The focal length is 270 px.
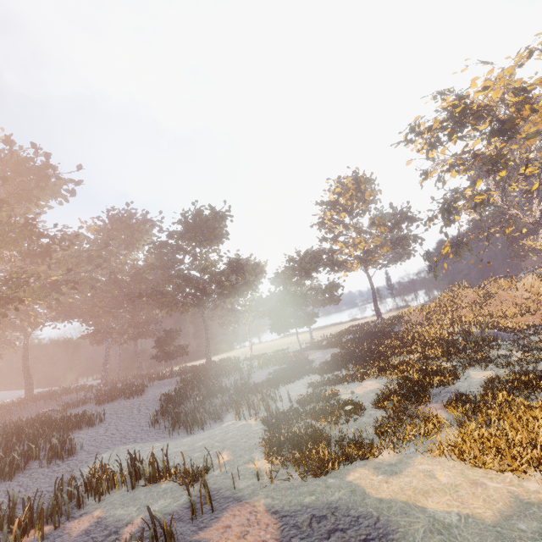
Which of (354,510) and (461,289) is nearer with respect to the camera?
(354,510)

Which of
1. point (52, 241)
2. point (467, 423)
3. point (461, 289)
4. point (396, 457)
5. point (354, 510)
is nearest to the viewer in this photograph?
point (354, 510)

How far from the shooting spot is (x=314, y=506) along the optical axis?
7723 millimetres

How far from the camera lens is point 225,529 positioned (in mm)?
7590

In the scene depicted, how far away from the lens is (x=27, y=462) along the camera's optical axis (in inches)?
638

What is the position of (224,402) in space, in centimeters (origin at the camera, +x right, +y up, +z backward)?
(-382, -1091, -2245)

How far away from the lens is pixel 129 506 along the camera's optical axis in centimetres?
987

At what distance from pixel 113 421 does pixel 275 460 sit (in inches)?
810

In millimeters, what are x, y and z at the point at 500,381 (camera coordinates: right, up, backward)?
(10784, -5203, -12758)

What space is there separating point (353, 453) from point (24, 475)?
57.7 ft

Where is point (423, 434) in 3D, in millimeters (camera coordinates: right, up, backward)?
(5872, -6298, -10469)

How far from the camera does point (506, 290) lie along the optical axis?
33.8m

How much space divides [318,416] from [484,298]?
32065 millimetres

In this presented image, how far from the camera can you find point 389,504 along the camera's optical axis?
23.5ft

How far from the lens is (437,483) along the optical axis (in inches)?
297

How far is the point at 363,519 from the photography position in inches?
270

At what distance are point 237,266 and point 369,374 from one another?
2799cm

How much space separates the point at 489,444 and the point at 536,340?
20.5 metres

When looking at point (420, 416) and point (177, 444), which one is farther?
point (177, 444)

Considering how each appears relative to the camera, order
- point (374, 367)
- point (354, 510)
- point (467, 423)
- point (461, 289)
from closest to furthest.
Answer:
1. point (354, 510)
2. point (467, 423)
3. point (374, 367)
4. point (461, 289)

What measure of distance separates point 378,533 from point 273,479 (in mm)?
3826

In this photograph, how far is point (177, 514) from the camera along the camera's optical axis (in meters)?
8.75

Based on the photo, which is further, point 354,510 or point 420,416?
point 420,416
